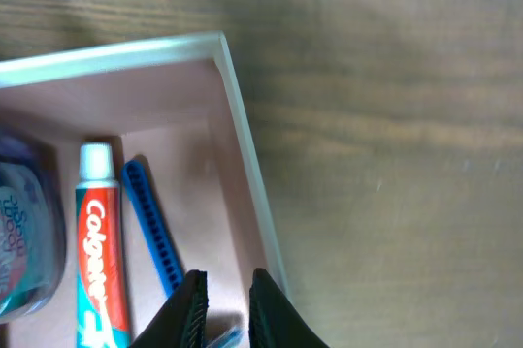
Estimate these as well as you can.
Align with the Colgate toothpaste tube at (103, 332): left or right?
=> left
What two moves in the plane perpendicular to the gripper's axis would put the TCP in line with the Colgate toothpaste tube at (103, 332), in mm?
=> 56 to the left, 63 down
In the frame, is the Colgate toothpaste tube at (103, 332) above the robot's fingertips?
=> no
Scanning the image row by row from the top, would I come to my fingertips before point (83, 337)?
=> yes
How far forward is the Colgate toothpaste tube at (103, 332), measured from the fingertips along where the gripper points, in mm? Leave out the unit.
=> 32
